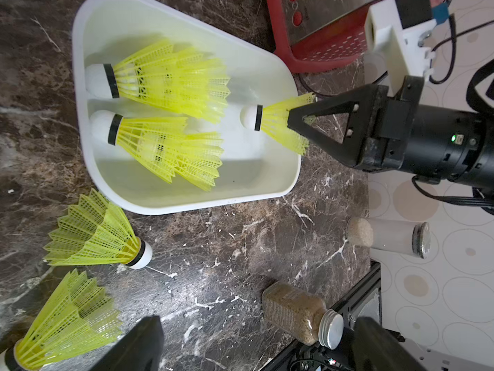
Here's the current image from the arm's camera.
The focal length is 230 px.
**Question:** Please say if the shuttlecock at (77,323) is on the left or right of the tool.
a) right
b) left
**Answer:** b) left

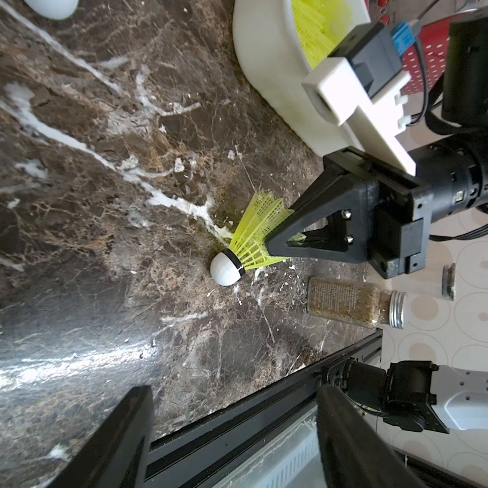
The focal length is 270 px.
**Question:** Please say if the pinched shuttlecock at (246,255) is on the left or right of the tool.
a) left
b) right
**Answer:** b) right

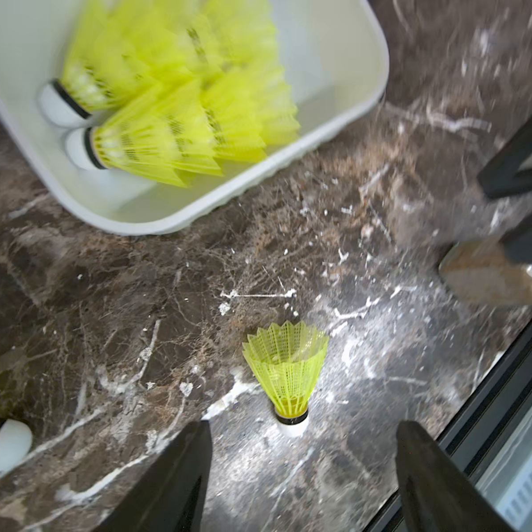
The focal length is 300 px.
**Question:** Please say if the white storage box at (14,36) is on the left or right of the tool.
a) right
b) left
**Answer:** b) left

